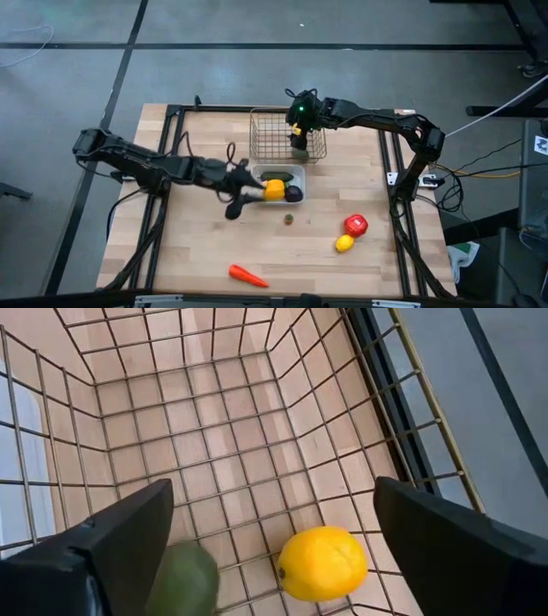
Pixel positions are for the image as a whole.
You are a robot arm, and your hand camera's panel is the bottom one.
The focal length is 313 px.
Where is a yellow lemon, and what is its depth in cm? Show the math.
Pixel: (323, 564)
Opposite edges: (280, 571), (365, 555)
Apparent span = sqrt((365 - 280)**2 + (571 - 555)**2) = 86 px
Actual span ~ 6.0 cm
Distance = focal length * actual span / apparent span = 313 * 6.0 / 86 = 21.8 cm
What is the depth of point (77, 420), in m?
0.253
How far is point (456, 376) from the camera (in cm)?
128.2
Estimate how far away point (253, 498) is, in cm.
25.7
